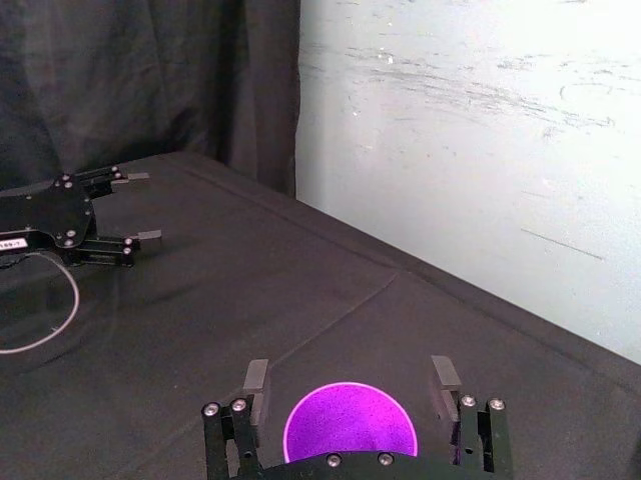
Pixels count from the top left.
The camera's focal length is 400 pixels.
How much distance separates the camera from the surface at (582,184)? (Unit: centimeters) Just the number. 55.3
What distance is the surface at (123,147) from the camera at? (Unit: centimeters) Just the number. 72.9
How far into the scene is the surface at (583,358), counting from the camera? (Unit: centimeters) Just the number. 34.9
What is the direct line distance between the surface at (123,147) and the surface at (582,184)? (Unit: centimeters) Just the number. 76.5
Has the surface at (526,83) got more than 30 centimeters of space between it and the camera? Yep.
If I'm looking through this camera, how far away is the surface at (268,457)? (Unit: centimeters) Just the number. 27.4
